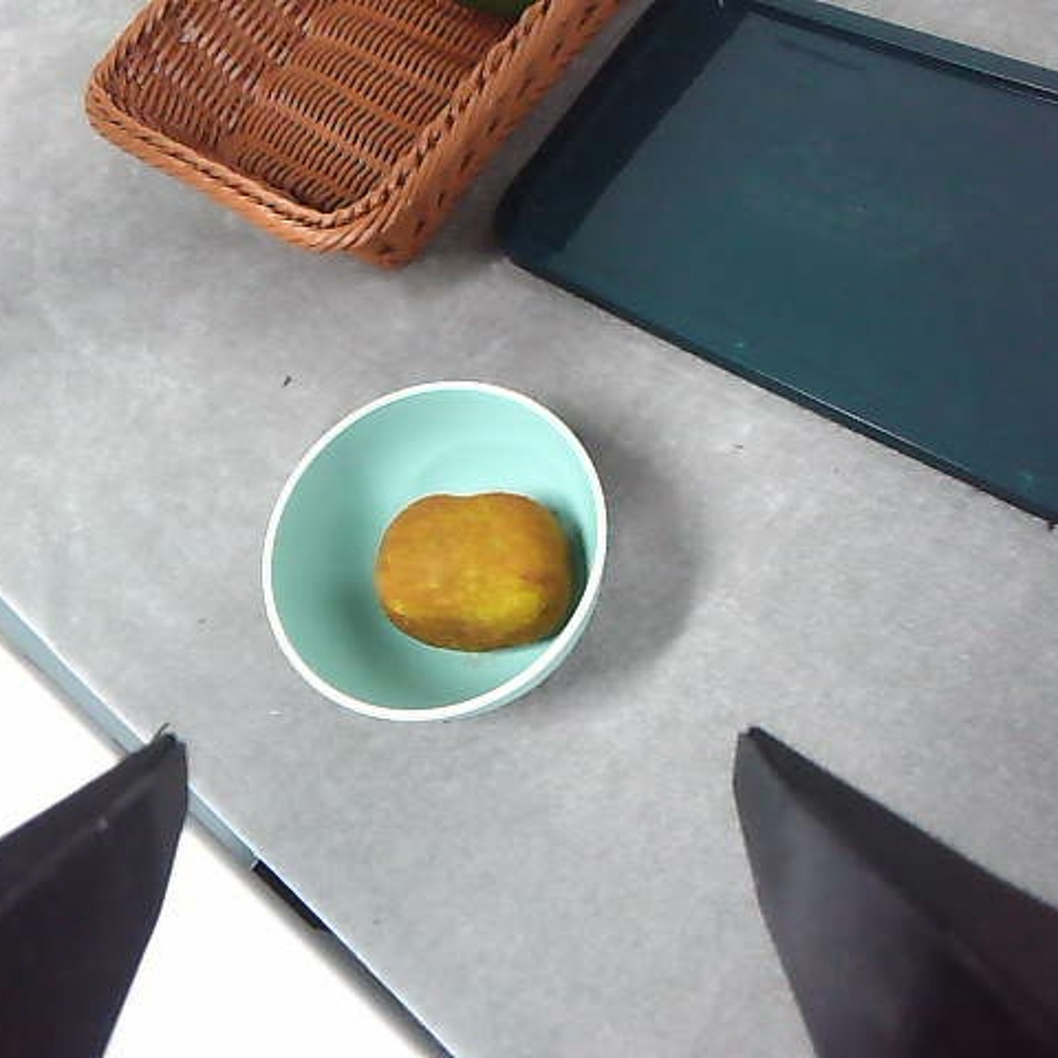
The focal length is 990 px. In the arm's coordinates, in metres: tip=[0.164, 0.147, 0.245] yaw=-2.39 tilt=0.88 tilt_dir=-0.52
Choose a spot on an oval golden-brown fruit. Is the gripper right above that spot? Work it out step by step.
Oval golden-brown fruit: pixel (474, 571)
Spot straight below the gripper: (692, 918)
Offset right in the picture ≈ -0.055 m
Offset up in the picture ≈ 0.104 m
Picture right, in the arm's axes = (cos(yaw), sin(yaw)) = (cos(-2.39), sin(-2.39)) = (-0.731, -0.683)
Picture up, in the arm's axes = (-sin(yaw), cos(yaw)) = (0.683, -0.731)
Move = offset right × picture right + offset up × picture up = -0.055 × (-0.731, -0.683) + 0.104 × (0.683, -0.731) = (0.111, -0.038) m
Goal = tip + move = (0.164, 0.147) + (0.111, -0.038) = (0.275, 0.109) m
Distance to move = √(0.111² + (-0.038)²) = 0.117 m
Lined up (within 0.02 m)? 0.117 ≥ 0.02, so no
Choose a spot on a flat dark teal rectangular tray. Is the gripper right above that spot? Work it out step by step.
Flat dark teal rectangular tray: pixel (840, 243)
Spot straight below the gripper: (692, 918)
Offset right in the picture ≈ 0.079 m
Offset up in the picture ≈ 0.240 m
Picture right, in the arm's axes = (cos(yaw), sin(yaw)) = (cos(-2.39), sin(-2.39)) = (-0.731, -0.683)
Picture up, in the arm's axes = (-sin(yaw), cos(yaw)) = (0.683, -0.731)
Move = offset right × picture right + offset up × picture up = 0.079 × (-0.731, -0.683) + 0.240 × (0.683, -0.731) = (0.106, -0.229) m
Goal = tip + move = (0.164, 0.147) + (0.106, -0.229) = (0.270, -0.082) m
Distance to move = √(0.106² + (-0.229)²) = 0.252 m
Lined up (within 0.02 m)? 0.252 ≥ 0.02, so no
